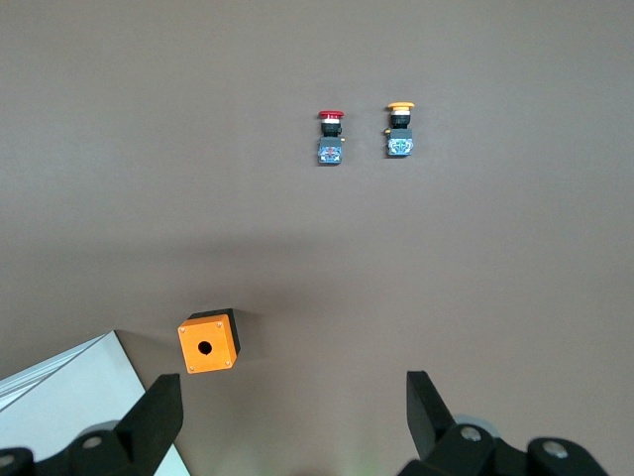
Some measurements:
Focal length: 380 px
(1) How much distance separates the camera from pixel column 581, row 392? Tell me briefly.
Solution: 0.653 m.
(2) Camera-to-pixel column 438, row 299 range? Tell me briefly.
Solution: Maybe 0.634 m.
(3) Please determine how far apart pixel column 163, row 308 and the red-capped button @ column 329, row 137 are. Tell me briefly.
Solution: Roughly 0.396 m.
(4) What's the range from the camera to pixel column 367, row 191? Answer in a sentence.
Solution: I'd estimate 0.610 m.
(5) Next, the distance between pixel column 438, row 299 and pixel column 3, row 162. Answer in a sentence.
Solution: It comes to 0.746 m.
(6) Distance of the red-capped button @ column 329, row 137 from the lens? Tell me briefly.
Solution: Maybe 0.573 m.
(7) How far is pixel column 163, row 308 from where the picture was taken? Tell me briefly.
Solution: Looks like 0.649 m.
